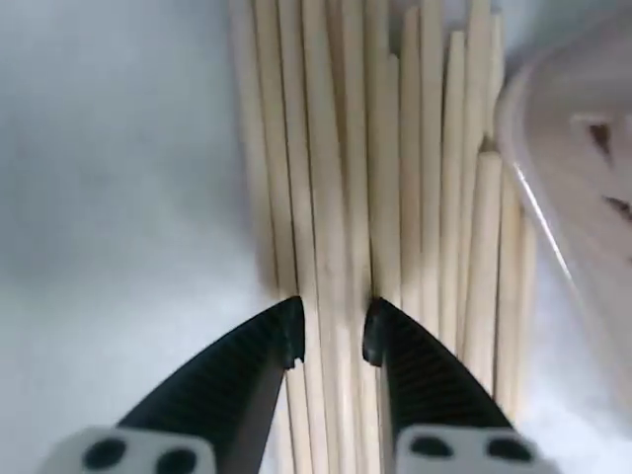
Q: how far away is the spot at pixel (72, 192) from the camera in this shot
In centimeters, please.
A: roughly 13 cm
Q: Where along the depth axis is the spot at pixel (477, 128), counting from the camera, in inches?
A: roughly 5 in
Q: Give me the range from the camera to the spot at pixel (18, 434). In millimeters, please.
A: roughly 150 mm
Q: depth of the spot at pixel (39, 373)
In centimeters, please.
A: roughly 14 cm
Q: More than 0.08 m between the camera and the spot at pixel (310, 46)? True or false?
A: true
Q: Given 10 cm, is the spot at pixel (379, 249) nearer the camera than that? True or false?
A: false
